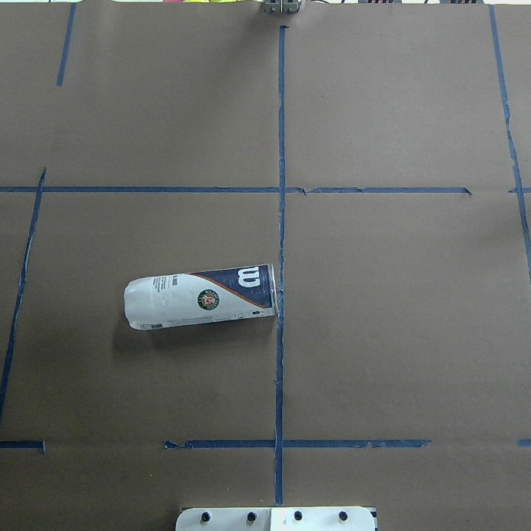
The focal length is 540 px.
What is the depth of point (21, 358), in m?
0.793
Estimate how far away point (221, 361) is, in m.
0.797
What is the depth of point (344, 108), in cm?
95.2
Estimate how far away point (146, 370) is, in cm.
79.1
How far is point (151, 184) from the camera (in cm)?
89.8
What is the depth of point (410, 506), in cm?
73.1
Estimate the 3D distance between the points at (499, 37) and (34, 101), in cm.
86.6
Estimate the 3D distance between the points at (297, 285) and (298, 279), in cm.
1.1
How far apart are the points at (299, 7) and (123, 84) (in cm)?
36.2
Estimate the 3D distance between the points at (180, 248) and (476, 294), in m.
0.471
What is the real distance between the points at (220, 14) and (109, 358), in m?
0.669
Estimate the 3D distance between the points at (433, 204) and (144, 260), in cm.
48.0
